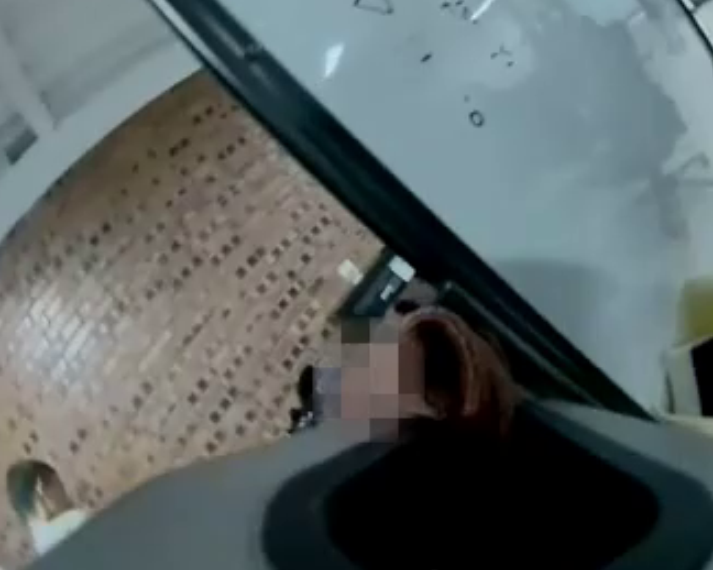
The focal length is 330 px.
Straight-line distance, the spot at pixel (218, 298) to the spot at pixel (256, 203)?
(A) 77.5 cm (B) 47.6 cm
B
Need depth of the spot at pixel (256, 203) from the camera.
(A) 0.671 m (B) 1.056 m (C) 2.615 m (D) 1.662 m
D
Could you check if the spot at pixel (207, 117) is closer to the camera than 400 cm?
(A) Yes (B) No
A
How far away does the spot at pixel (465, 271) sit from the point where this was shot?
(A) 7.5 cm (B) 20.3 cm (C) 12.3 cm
C
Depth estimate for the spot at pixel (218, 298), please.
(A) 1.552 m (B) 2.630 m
A
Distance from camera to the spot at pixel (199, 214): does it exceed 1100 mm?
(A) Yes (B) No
A
